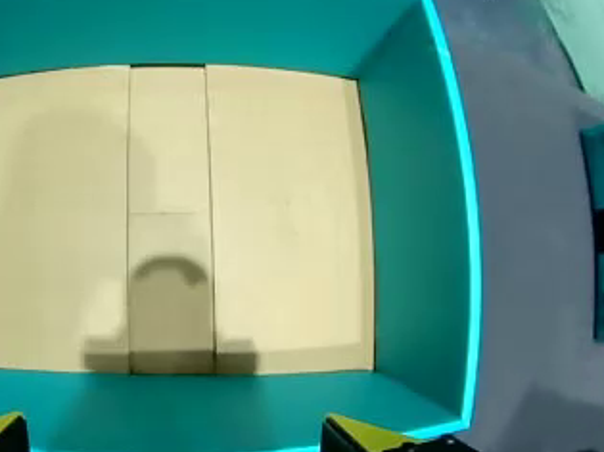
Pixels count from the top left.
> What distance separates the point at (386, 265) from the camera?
approx. 340 millimetres
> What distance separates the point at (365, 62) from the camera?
approx. 348 millimetres
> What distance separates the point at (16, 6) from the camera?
approx. 201 millimetres
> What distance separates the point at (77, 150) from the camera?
approx. 295 millimetres
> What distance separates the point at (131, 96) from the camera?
approx. 312 millimetres
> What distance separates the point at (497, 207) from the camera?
approx. 421 millimetres
